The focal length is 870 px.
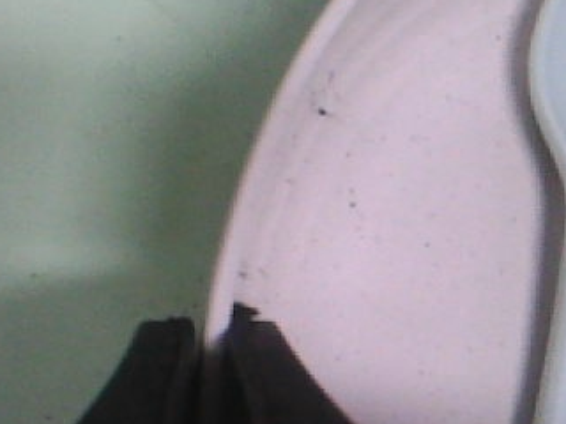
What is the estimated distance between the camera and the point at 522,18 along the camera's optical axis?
0.178 m

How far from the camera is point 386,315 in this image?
16.3cm

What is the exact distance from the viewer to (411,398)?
0.166m

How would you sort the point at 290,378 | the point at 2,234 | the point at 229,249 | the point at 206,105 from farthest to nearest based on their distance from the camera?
the point at 206,105 → the point at 2,234 → the point at 229,249 → the point at 290,378

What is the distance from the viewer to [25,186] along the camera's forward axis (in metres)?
0.149

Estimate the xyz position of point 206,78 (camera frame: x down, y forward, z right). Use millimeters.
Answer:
(-27, 173, -15)

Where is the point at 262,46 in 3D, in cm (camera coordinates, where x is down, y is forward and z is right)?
(-3.5, 18.2, -0.4)

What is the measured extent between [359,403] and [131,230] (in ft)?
0.170

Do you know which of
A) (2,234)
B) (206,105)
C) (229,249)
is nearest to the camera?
(229,249)

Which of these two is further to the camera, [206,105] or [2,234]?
[206,105]

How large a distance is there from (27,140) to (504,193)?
95 millimetres

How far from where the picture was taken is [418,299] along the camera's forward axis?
16.8cm

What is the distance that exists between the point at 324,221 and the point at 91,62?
5.3 cm

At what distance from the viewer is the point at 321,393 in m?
0.100

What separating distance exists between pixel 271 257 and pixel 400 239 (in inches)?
1.19

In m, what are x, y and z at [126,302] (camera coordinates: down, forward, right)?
(0.016, 0.155, -0.028)

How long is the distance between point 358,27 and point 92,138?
5.2 cm

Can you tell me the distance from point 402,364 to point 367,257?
2.2cm

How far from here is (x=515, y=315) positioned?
0.181 meters

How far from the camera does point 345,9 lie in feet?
0.450

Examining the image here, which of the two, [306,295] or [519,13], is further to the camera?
[519,13]

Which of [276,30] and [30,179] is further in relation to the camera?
[276,30]

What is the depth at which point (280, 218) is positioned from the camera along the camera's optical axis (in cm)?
14.7
